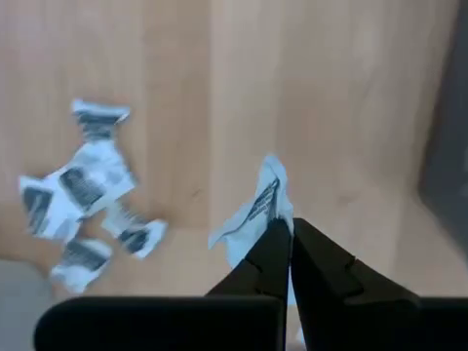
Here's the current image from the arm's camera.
Operator: Before the grasp: does the white packet located at (84, 261) fit within a 3 inches grip aperture? True or false?
Robot: True
Operator: Estimate how far from the lens the white packet located at (84, 261) is. A rough figure will do. Reply in plain English.
Robot: It's 10 inches away.
